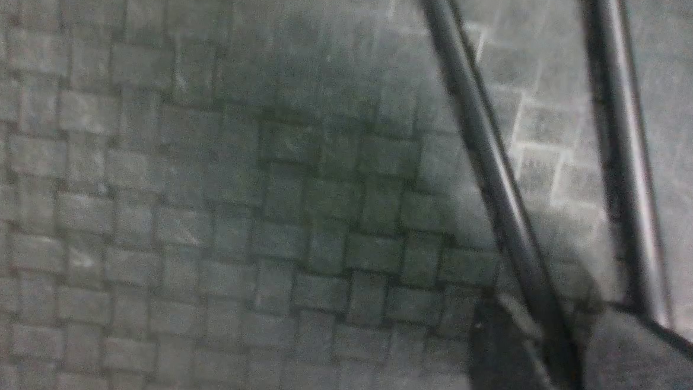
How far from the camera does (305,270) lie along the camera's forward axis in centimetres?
12.6

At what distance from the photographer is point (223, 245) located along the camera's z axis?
0.125 m

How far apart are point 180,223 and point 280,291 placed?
28 mm

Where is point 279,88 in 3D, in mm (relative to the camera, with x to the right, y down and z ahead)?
(-15, -23, 117)

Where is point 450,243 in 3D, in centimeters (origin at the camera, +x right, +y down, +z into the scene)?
(2.4, 1.1, 12.5)

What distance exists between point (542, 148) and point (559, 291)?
0.114ft

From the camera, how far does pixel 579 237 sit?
12.6cm

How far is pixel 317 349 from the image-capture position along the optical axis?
131 mm

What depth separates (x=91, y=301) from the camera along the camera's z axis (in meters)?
0.127

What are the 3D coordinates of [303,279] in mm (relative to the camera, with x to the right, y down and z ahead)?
(-10, 20, 127)

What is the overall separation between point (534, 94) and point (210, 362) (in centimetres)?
9.8

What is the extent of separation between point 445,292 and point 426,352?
1.6cm

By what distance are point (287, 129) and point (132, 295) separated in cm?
5.4

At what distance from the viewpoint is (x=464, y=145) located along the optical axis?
0.121 metres

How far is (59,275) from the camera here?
0.126 metres

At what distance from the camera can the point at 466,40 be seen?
0.377 ft

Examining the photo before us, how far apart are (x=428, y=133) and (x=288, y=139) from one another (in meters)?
0.031

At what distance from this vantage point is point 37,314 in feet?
0.421
